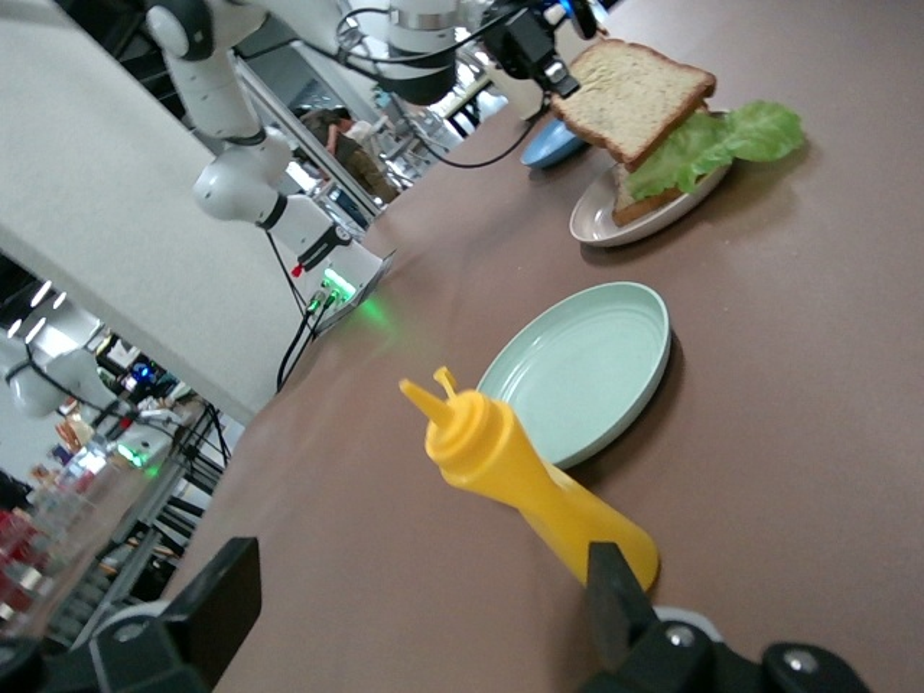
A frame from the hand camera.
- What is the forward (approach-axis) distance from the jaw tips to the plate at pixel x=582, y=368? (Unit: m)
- 0.311 m in the pointing direction.
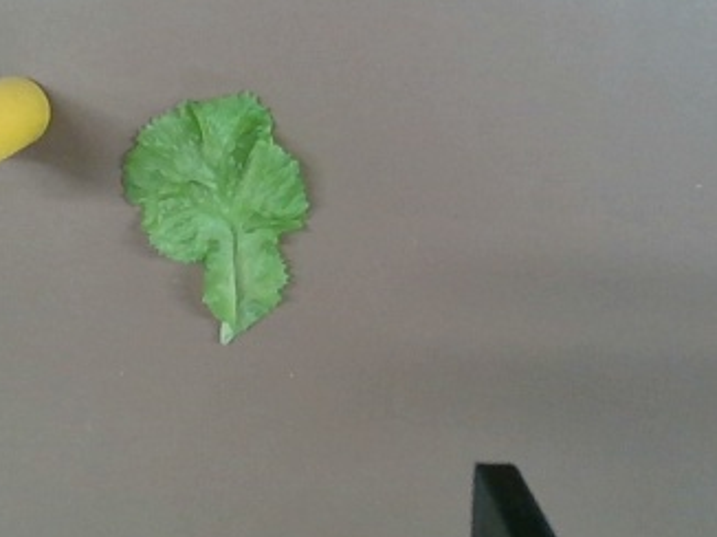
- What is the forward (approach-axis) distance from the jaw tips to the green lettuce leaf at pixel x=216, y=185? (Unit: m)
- 0.413 m in the pointing direction.
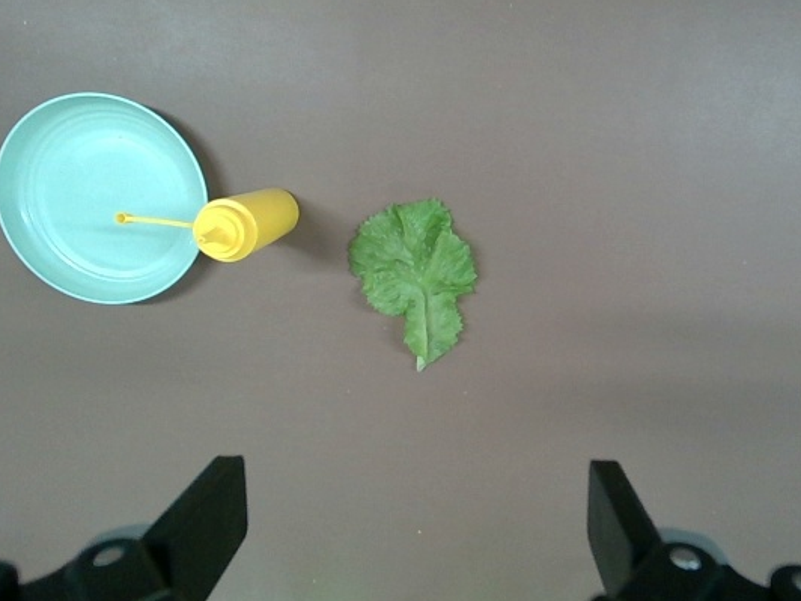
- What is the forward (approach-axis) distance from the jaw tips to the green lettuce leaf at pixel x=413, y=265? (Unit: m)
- 0.413 m in the pointing direction.
